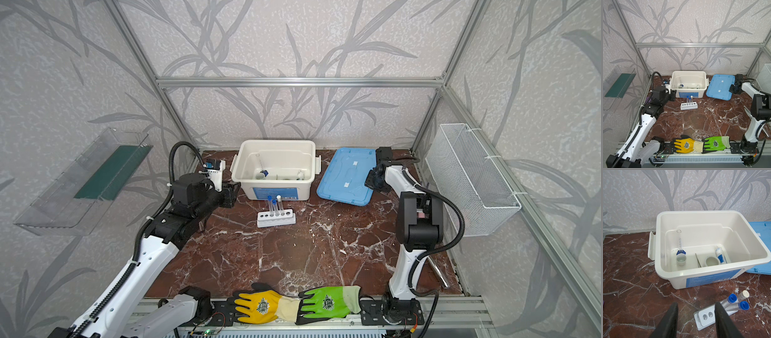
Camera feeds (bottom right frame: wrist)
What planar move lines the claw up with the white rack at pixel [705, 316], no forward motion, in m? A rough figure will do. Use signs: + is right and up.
[0.03, -0.20]

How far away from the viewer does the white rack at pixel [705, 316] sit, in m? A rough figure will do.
0.28

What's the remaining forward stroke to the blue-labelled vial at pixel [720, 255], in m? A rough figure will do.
0.32

